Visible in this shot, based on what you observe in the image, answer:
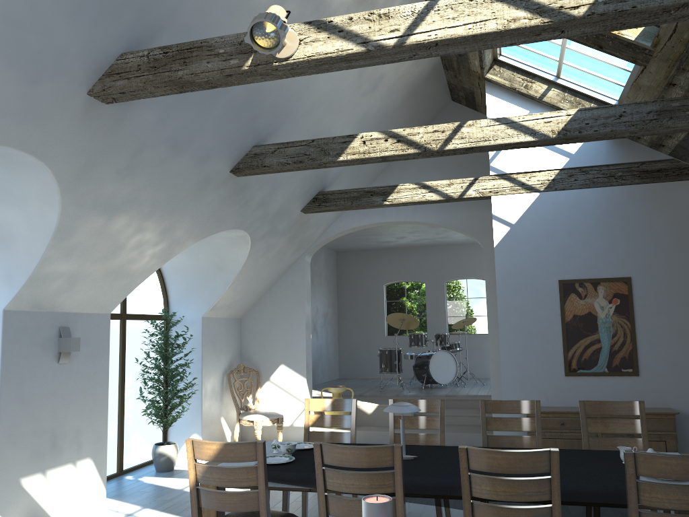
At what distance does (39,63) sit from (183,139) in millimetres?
1492

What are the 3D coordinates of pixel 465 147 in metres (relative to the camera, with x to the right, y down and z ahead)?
(1.03, -0.94, 5.07)

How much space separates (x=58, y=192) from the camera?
13.9 ft

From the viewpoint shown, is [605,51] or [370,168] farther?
[370,168]

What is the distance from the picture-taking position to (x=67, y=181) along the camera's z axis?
421cm

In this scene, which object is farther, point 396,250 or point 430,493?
point 396,250

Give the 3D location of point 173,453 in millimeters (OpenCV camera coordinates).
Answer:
(-2001, 2276, 6972)

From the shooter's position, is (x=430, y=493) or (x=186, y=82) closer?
(x=430, y=493)

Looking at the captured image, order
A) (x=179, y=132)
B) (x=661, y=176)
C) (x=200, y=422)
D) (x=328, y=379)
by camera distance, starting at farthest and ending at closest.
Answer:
1. (x=328, y=379)
2. (x=200, y=422)
3. (x=661, y=176)
4. (x=179, y=132)

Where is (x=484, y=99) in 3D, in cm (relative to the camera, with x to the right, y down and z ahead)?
(182, -205, 773)

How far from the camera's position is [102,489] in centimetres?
578

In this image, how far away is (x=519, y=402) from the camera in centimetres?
475

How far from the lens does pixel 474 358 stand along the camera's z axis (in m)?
13.0

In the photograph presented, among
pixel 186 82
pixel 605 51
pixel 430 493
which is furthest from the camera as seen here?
pixel 605 51

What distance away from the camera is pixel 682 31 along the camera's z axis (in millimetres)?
4256

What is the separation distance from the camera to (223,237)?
7.08 metres

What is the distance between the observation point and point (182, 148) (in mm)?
4865

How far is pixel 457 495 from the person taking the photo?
3282mm

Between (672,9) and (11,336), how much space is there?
5.06m

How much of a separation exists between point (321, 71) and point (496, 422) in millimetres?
3015

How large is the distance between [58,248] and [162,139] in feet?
3.90

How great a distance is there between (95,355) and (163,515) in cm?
165

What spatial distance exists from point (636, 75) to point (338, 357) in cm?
951
